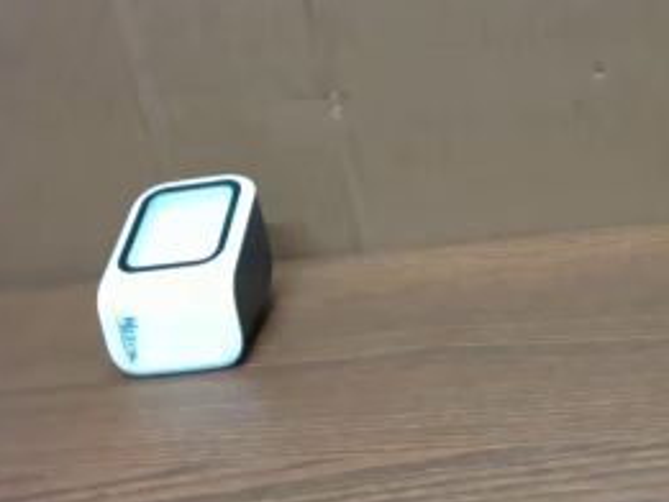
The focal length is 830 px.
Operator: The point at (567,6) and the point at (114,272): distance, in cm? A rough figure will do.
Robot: 35 centimetres
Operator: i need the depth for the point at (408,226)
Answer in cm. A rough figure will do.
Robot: 65 centimetres
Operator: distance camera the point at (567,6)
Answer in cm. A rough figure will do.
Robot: 55 centimetres
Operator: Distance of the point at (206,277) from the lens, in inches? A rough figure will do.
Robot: 21 inches
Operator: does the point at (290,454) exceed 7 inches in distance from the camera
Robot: yep
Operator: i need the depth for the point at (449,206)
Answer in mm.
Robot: 632 millimetres
